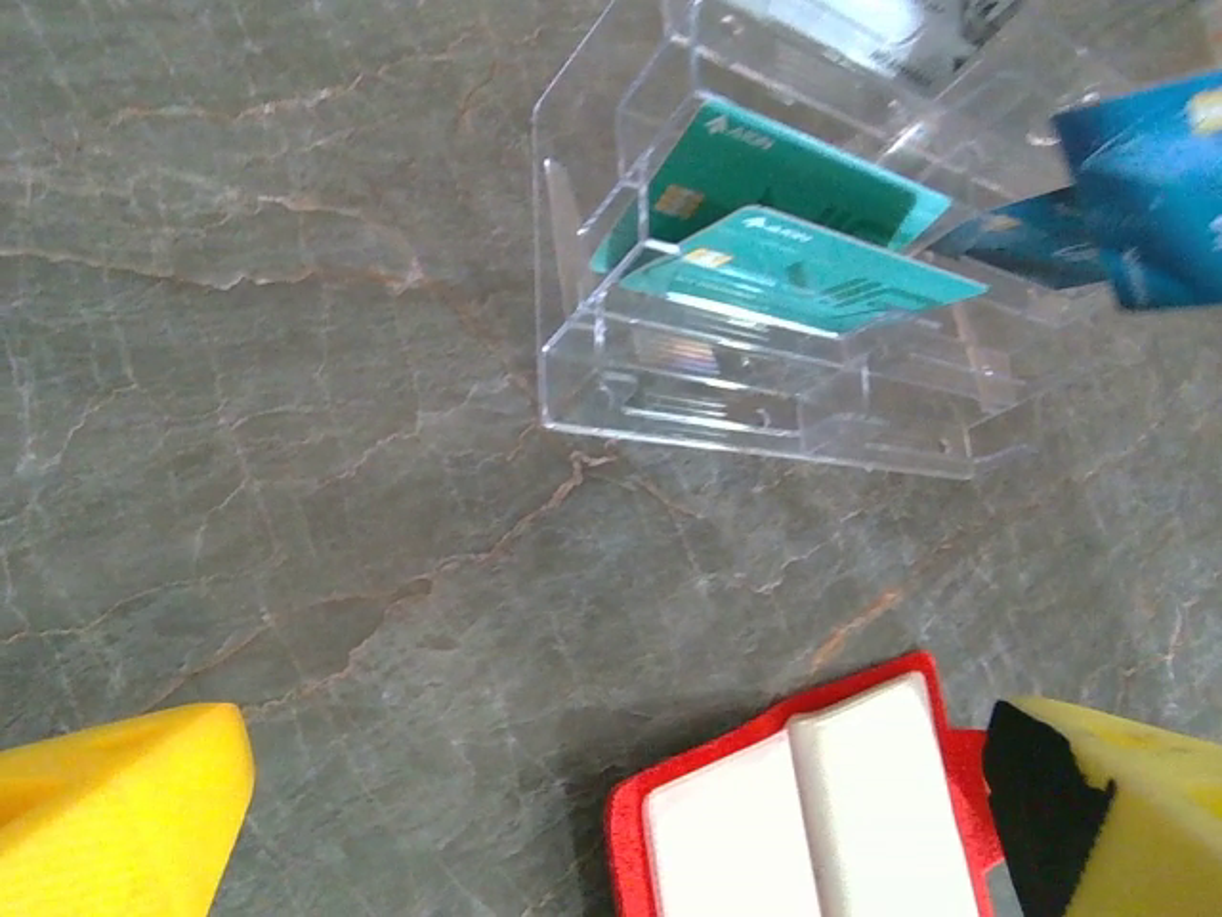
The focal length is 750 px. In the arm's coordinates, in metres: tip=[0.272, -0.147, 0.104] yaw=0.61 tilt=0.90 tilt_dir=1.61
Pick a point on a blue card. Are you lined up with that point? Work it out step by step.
Blue card: pixel (1146, 172)
Going straight down, the gripper lands at: (383, 709)
Gap right in the picture ≈ 0.124 m
Gap up in the picture ≈ 0.113 m
Picture right, in the arm's axes = (cos(yaw), sin(yaw)) = (cos(0.61), sin(0.61)) = (0.820, 0.573)
Picture up, in the arm's axes = (-sin(yaw), cos(yaw)) = (-0.573, 0.820)
Move = gap right × picture right + gap up × picture up = 0.124 × (0.820, 0.573) + 0.113 × (-0.573, 0.820) = (0.037, 0.164) m
Goal = tip + move = (0.272, -0.147) + (0.037, 0.164) = (0.309, 0.017) m
Length of the move = √(0.037² + 0.164²) = 0.168 m
Lined up (within 0.02 m)? 0.168 ≥ 0.02, so no
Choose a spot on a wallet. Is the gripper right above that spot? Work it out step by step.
Wallet: pixel (802, 805)
Going straight down, the gripper lands at: (383, 709)
Gap right in the picture ≈ 0.119 m
Gap up in the picture ≈ -0.029 m
Picture right, in the arm's axes = (cos(yaw), sin(yaw)) = (cos(0.61), sin(0.61)) = (0.820, 0.573)
Picture up, in the arm's axes = (-sin(yaw), cos(yaw)) = (-0.573, 0.820)
Move = gap right × picture right + gap up × picture up = 0.119 × (0.820, 0.573) + (-0.029) × (-0.573, 0.820) = (0.114, 0.044) m
Goal = tip + move = (0.272, -0.147) + (0.114, 0.044) = (0.386, -0.103) m
Length of the move = √(0.114² + 0.044²) = 0.122 m
Lined up (within 0.02 m)? 0.122 ≥ 0.02, so no
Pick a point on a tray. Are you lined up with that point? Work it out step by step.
Tray: pixel (575, 365)
Going straight down, the gripper lands at: (383, 709)
Gap right in the picture ≈ 0.048 m
Gap up in the picture ≈ 0.093 m
Picture right, in the arm's axes = (cos(yaw), sin(yaw)) = (cos(0.61), sin(0.61)) = (0.820, 0.573)
Picture up, in the arm's axes = (-sin(yaw), cos(yaw)) = (-0.573, 0.820)
Move = gap right × picture right + gap up × picture up = 0.048 × (0.820, 0.573) + 0.093 × (-0.573, 0.820) = (-0.014, 0.104) m
Goal = tip + move = (0.272, -0.147) + (-0.014, 0.104) = (0.258, -0.043) m
Length of the move = √((-0.014)² + 0.104²) = 0.105 m
Lined up (within 0.02 m)? 0.105 ≥ 0.02, so no
